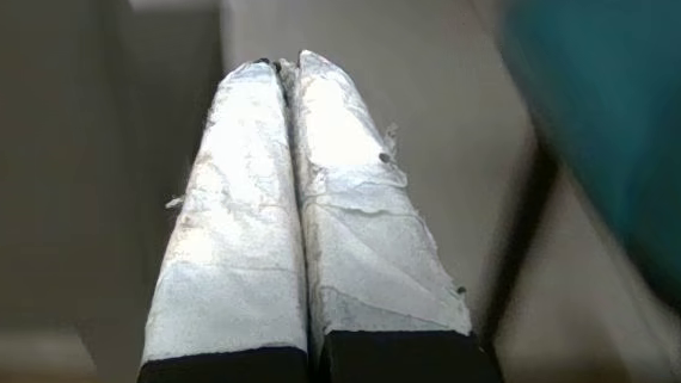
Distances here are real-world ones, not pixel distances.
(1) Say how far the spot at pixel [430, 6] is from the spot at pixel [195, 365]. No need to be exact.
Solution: 2150 millimeters.
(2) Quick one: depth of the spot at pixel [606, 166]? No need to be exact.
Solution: 482 millimeters.
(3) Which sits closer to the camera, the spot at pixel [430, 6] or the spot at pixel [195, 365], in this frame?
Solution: The spot at pixel [195, 365].
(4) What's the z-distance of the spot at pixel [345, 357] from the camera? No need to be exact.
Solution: 82 millimeters.
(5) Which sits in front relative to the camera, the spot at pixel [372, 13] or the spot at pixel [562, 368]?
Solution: The spot at pixel [562, 368].
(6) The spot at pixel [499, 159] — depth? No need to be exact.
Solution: 1557 millimeters.
